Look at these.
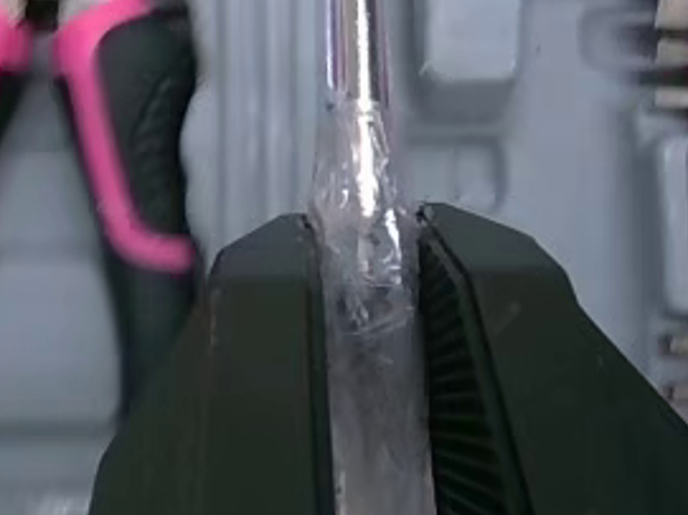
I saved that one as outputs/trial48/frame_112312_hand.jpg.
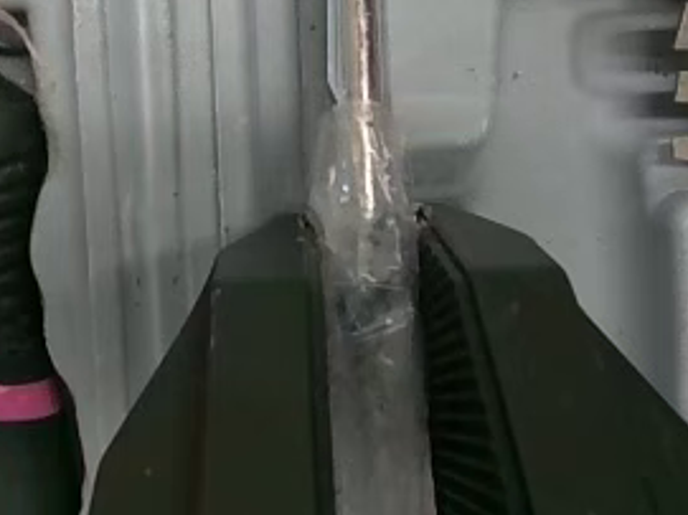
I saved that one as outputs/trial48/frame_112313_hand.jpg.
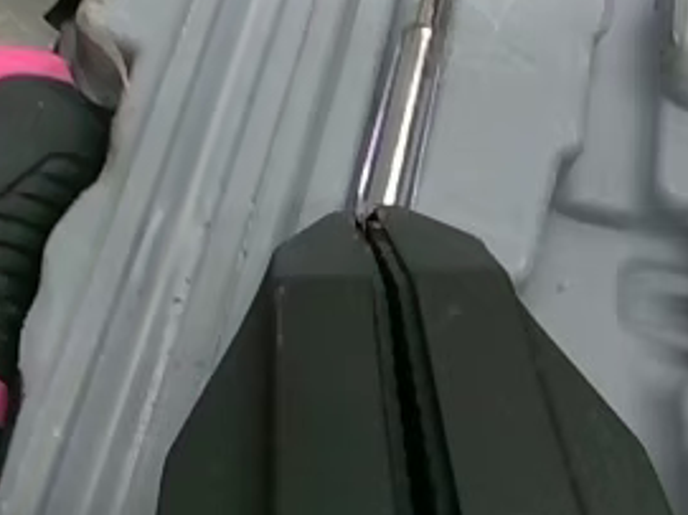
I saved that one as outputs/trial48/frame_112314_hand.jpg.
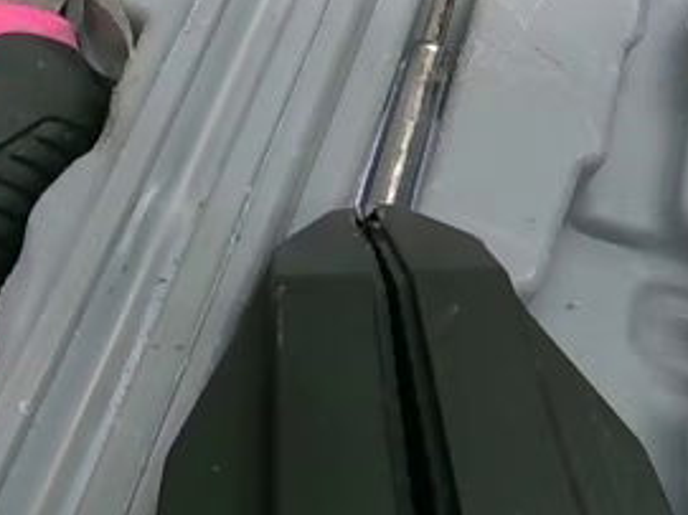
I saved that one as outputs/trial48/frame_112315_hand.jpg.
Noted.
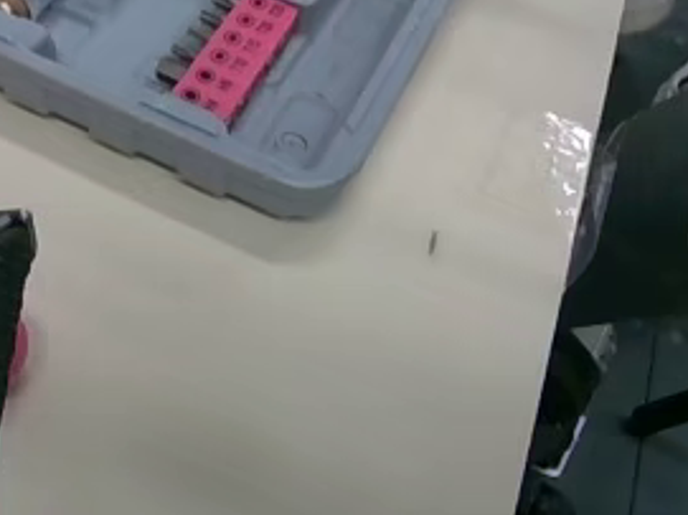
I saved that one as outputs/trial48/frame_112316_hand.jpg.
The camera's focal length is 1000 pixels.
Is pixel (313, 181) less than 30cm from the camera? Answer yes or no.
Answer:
yes
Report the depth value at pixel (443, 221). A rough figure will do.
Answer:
roughly 25cm
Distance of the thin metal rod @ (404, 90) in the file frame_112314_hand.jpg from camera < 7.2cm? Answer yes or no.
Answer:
no
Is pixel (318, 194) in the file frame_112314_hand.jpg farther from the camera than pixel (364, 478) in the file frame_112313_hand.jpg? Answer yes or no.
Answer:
yes
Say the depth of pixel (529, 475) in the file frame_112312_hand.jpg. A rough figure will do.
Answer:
roughly 6cm
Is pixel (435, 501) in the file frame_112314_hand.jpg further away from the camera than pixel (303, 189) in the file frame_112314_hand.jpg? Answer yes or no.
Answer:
no
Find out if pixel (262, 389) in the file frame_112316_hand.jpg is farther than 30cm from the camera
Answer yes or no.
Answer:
no
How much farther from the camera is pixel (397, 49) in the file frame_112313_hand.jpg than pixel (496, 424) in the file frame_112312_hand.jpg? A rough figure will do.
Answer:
5cm
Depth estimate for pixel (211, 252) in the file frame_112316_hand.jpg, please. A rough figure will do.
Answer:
roughly 23cm
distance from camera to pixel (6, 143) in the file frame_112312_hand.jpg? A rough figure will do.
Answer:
roughly 16cm
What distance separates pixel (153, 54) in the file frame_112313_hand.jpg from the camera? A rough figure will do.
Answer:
roughly 11cm
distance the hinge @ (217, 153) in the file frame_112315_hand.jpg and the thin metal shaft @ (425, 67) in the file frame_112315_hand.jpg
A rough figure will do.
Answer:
roughly 3cm
